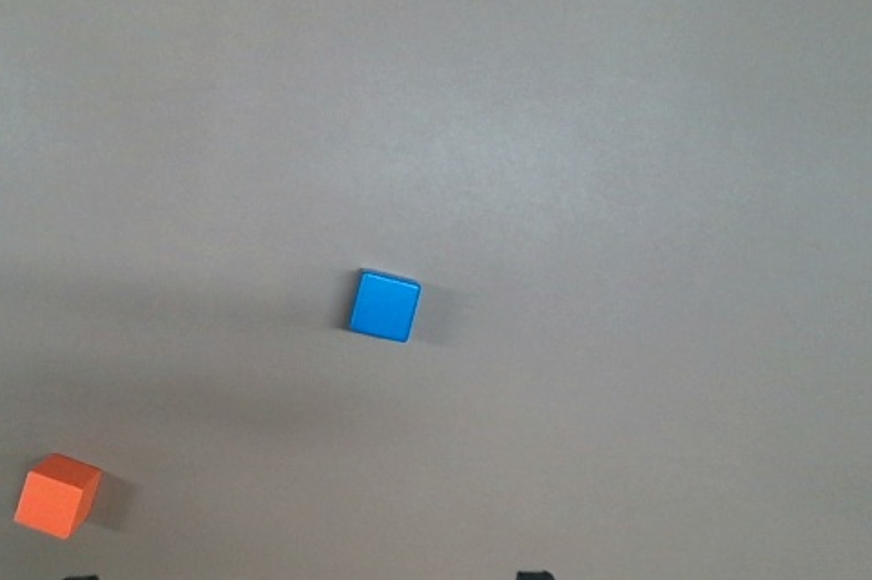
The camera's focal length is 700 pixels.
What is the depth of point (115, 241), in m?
0.618
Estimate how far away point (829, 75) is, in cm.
58.6
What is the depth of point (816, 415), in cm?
63.5
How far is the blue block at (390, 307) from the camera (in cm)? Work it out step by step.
Physical span ≈ 5.1 cm
Endpoints: (356, 300), (416, 313)
Span in pixels = √((416 - 356)² + (313 - 300)²) = 61 px
Distance from the camera = focal length × physical span / span in pixels = 700 × 5.1 / 61 = 58.5 cm
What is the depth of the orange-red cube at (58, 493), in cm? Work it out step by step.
Physical span ≈ 6.5 cm
Endpoints: (46, 531), (70, 459)
Span in pixels = √((70 - 46)² + (531 - 459)²) = 76 px
Distance from the camera = focal length × physical span / span in pixels = 700 × 6.5 / 76 = 59.9 cm
